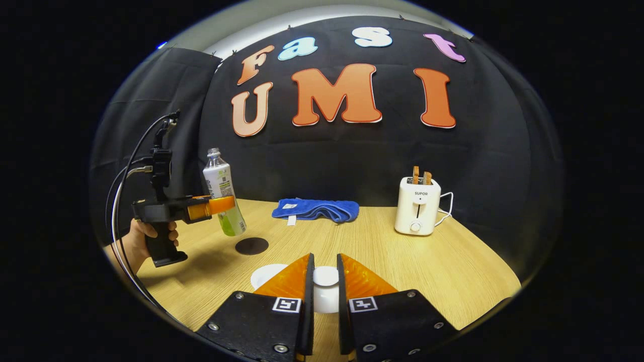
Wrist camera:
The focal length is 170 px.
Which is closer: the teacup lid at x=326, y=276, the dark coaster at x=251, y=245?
the teacup lid
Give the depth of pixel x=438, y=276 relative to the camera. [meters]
0.210 meters
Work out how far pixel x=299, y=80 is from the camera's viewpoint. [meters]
0.599 meters
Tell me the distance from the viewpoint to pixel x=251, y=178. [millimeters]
806 millimeters
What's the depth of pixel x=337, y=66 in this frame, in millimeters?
526 millimeters
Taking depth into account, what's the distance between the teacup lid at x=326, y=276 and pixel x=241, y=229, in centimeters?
27.6 centimeters
